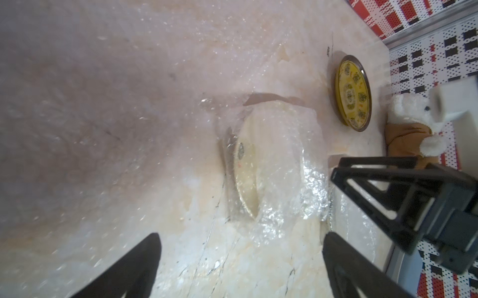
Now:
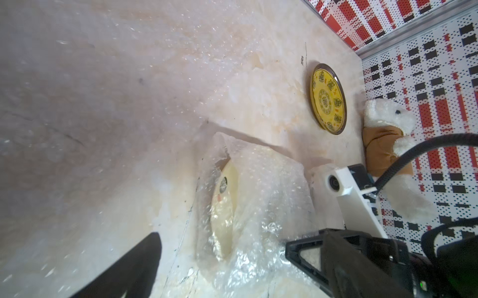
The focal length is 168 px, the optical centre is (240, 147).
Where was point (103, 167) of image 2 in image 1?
[140, 163]
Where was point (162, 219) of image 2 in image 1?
[192, 214]
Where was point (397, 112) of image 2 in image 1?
[427, 108]
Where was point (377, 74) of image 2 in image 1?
[405, 66]
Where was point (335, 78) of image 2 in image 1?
[362, 71]
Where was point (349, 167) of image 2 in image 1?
moved
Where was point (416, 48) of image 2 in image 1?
[454, 37]
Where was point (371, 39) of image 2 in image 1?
[402, 26]
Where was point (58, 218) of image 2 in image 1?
[103, 211]
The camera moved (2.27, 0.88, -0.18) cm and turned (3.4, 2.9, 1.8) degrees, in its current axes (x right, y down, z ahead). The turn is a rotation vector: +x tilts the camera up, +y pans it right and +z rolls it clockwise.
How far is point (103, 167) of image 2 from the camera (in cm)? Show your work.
In image 1: (140, 163)
Lens distortion: small
Without the rotation = (140, 163) rotated by (-3.4, -2.9, -1.8) degrees = (128, 177)
Shift in x = 128 - 103 = 25 px
Pixels from centre = 128 - 240 = -112 px
Depth = (focal length · move right - pixels from centre · move ahead) / shift = (168 · 2.27 - (-112) · (-0.18)) / 25 = (381.36 - 20.16) / 25 = 361.2 / 25 = 14.4 cm
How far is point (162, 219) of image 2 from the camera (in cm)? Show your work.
In image 1: (192, 214)
Lens distortion: small
Without the rotation = (192, 214) rotated by (-3.4, -2.9, -1.8) degrees = (184, 229)
Shift in x = 184 - 162 = 22 px
Pixels from centre = 184 - 240 = -56 px
Depth = (focal length · move right - pixels from centre · move ahead) / shift = (168 · 2.27 - (-56) · (-0.18)) / 22 = (381.36 - 10.08) / 22 = 371.28 / 22 = 16.9 cm
